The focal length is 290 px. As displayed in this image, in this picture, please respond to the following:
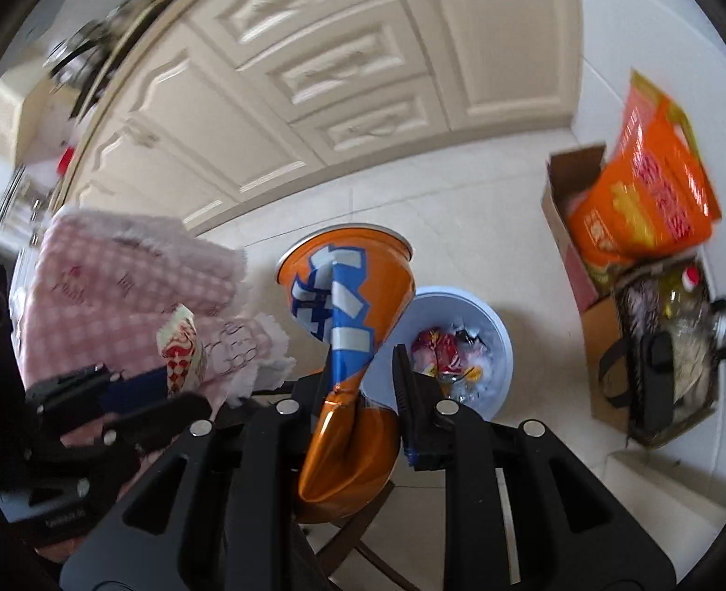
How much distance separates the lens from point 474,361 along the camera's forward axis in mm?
579

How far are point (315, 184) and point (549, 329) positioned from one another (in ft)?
2.819

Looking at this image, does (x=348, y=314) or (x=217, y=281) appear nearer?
(x=348, y=314)

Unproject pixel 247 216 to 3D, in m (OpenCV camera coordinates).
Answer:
(-0.482, -0.323, 1.098)

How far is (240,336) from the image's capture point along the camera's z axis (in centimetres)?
35.0

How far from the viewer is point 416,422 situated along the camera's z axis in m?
0.078

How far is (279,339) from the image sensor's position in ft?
1.318

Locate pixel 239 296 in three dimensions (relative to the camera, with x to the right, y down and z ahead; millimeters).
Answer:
(-193, 3, 420)

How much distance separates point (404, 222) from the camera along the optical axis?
0.794 metres

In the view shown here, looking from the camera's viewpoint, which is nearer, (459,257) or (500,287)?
(500,287)

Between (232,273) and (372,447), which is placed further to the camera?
(232,273)

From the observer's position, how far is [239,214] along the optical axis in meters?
1.105

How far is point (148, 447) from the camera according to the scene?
80 millimetres

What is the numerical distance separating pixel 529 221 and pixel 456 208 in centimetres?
20.6

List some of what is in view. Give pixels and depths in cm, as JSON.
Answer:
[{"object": "bin", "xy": [498, 339], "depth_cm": 41.9}]

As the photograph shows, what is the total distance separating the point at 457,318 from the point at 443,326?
55 millimetres

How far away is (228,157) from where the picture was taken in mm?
772

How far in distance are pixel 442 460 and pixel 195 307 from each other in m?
0.389
